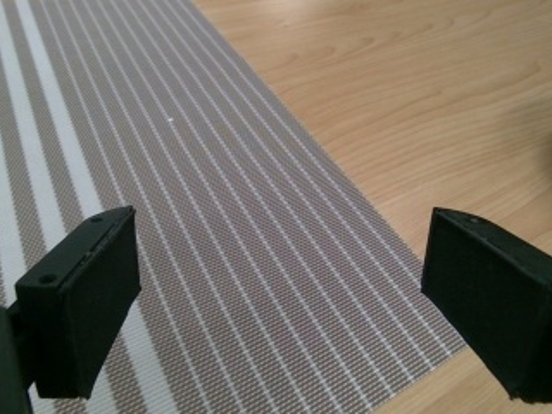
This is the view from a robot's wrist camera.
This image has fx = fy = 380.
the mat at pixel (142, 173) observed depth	23.2 cm.
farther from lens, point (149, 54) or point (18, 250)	Point (149, 54).
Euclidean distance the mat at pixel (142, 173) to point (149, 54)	14.0 cm.
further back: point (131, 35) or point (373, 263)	Point (131, 35).
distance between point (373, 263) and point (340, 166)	7.6 cm.
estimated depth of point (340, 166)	26.1 cm.
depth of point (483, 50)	39.4 cm.
